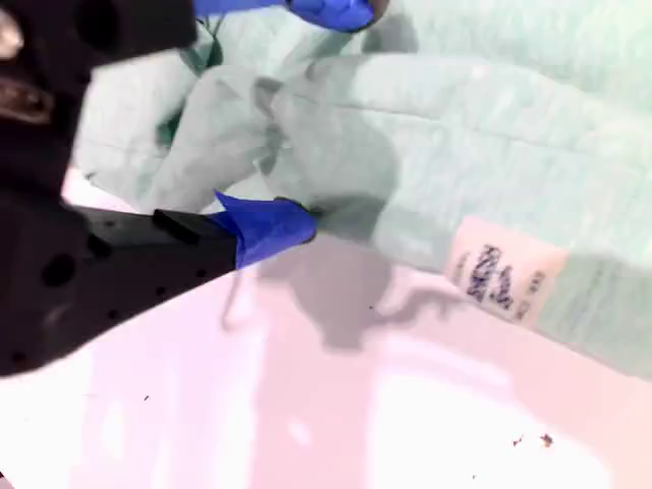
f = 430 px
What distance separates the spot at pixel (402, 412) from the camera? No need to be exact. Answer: 5 inches
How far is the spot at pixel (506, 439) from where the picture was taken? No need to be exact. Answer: 4 inches
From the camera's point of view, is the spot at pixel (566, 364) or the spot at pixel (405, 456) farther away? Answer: The spot at pixel (405, 456)
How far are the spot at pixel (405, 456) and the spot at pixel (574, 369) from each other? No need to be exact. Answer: 2 inches
